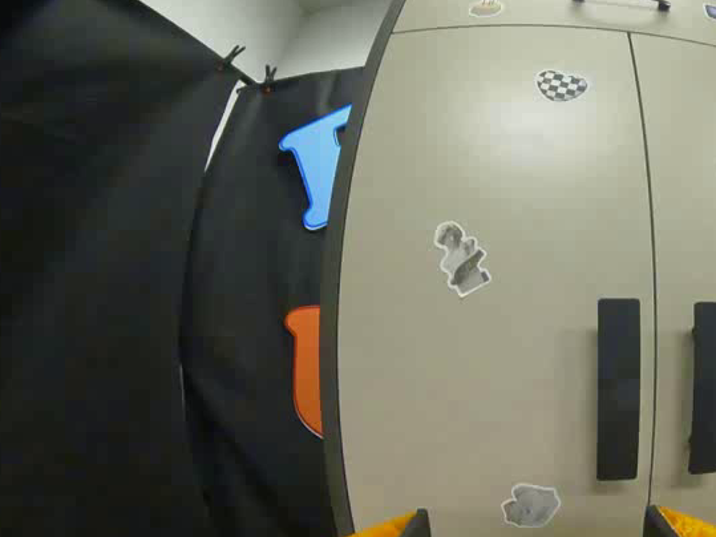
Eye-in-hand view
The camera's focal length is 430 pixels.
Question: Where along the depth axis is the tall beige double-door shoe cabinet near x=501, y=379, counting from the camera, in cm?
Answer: Its depth is about 28.0 cm.

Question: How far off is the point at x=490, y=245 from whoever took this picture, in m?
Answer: Looks like 0.303 m.

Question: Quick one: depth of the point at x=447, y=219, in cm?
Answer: The camera is 31.9 cm from the point at x=447, y=219.

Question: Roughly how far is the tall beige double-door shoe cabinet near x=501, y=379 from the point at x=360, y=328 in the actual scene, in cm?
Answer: I'd say 11.5 cm.

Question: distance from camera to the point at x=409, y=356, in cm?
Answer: It's 30.7 cm away.

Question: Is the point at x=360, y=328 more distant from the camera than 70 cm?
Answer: Nope.

